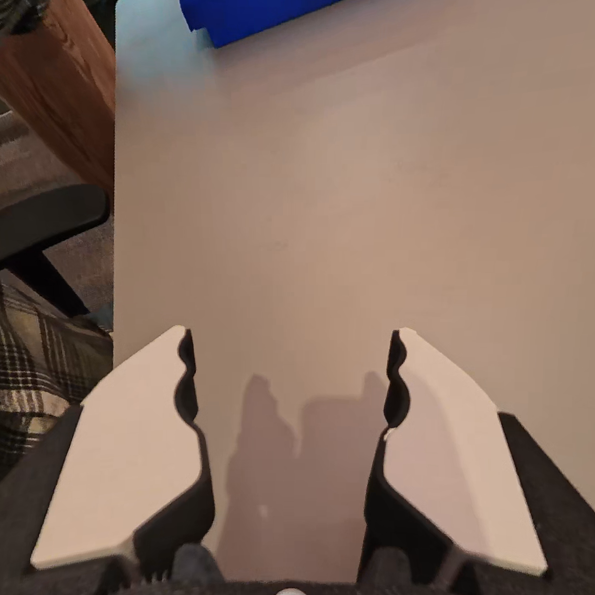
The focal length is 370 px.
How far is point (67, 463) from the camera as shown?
0.227 feet

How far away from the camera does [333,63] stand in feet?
1.437

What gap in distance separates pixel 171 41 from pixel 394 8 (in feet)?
0.920

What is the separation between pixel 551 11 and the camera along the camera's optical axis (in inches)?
15.55

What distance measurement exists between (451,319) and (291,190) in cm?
18.7

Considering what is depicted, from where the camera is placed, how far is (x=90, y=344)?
1.292 ft

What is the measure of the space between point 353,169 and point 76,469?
336mm

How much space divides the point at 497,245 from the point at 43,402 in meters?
0.380

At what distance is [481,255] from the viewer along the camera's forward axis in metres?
0.285

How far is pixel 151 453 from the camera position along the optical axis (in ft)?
0.236

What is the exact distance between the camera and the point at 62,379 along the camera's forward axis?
33.5cm

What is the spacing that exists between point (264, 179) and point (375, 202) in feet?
0.367

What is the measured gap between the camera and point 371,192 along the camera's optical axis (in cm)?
34.0

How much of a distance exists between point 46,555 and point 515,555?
2.93 inches

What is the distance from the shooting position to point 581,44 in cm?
36.5

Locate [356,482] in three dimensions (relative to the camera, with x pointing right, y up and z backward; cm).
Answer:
(3.8, -11.9, -22.3)

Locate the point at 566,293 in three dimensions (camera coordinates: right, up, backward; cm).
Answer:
(18.0, 0.0, -25.6)

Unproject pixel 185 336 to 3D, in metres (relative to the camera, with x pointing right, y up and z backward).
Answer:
(-0.035, -0.013, -0.117)
